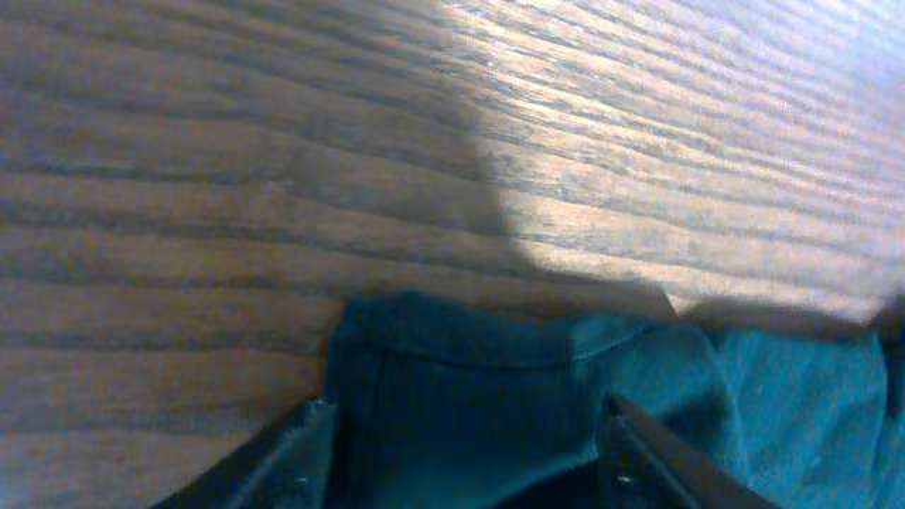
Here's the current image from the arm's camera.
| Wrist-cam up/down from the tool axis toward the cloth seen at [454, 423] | down |
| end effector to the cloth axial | 0.009 meters |
